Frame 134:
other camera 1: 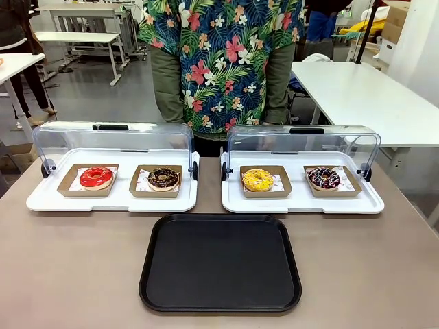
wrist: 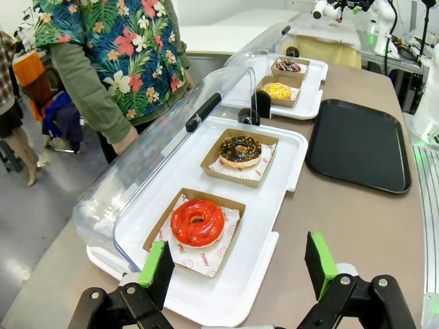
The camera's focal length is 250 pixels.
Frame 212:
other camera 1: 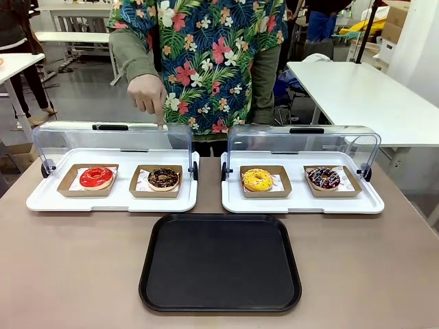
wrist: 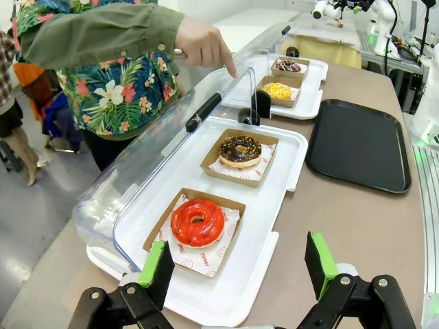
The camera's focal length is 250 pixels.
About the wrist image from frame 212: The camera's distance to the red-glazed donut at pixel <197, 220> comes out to 44 centimetres.
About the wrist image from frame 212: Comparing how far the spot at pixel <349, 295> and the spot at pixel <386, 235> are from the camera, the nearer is the spot at pixel <349, 295>.
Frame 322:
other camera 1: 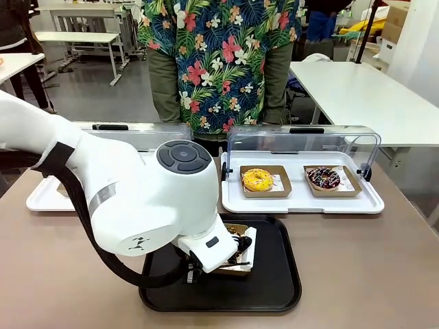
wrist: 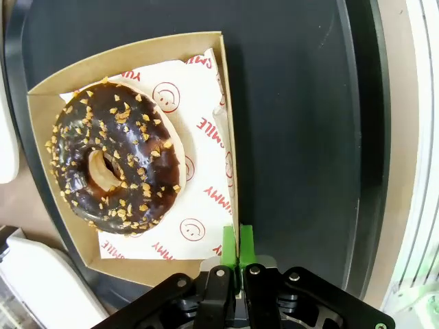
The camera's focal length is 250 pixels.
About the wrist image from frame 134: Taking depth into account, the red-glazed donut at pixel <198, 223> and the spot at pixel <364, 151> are 44 centimetres apart.
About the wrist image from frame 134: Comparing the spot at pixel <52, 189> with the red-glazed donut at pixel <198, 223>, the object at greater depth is the spot at pixel <52, 189>.
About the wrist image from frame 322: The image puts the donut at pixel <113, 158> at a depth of 12 centimetres.
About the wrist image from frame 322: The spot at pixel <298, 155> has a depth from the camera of 14 centimetres.
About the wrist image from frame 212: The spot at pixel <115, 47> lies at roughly 37 centimetres from the camera.
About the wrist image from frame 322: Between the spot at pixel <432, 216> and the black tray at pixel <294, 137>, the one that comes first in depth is the black tray at pixel <294, 137>.
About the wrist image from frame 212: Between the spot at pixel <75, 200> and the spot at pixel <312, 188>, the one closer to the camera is the spot at pixel <312, 188>.
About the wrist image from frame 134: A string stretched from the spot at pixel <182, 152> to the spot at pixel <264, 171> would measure 21 centimetres.
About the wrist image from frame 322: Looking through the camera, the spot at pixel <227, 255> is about 12 centimetres away.
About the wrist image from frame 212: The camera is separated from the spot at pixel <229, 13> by 207 centimetres.
